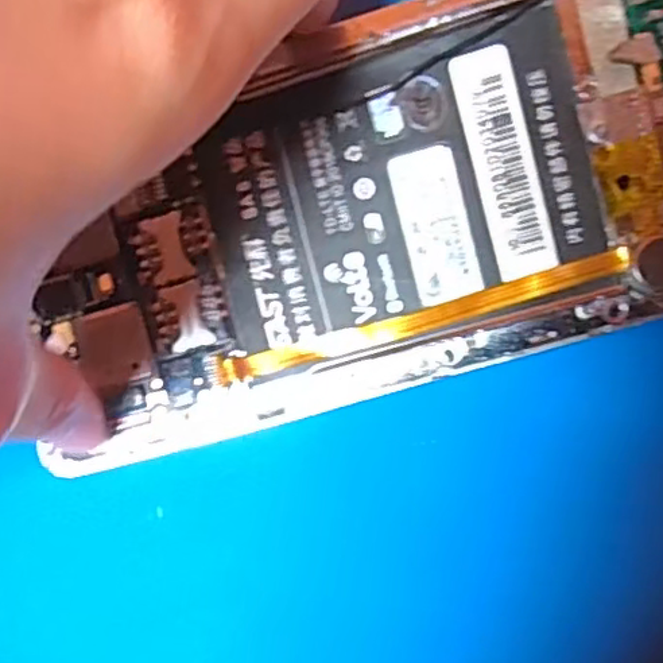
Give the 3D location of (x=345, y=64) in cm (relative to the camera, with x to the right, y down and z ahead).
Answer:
(0.3, -5.0, 15.4)

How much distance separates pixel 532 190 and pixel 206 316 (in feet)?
0.220

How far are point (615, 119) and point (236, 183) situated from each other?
0.238 ft

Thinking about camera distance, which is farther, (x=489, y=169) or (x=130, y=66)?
(x=489, y=169)

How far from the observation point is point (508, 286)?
0.486ft

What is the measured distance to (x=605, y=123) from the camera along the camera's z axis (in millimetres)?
148

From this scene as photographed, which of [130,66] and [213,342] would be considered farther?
[213,342]

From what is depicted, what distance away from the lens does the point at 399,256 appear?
15.2cm

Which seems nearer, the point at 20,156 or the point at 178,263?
the point at 20,156

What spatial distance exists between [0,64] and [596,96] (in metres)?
0.112

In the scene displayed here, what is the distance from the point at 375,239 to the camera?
15.3 cm

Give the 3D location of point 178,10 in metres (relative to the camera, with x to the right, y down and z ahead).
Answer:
(-0.016, -0.034, 0.086)

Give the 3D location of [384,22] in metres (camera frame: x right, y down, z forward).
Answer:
(0.010, -0.058, 0.153)

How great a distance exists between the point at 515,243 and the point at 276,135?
0.168ft

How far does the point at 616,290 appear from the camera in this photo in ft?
0.477

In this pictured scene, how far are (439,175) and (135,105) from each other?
0.081 m

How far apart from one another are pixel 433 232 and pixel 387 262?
0.010m

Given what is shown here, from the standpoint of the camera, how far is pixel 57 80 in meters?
0.075

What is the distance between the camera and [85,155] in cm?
7.9

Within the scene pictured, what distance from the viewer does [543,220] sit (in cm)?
14.9

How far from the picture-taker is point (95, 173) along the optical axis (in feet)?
0.266
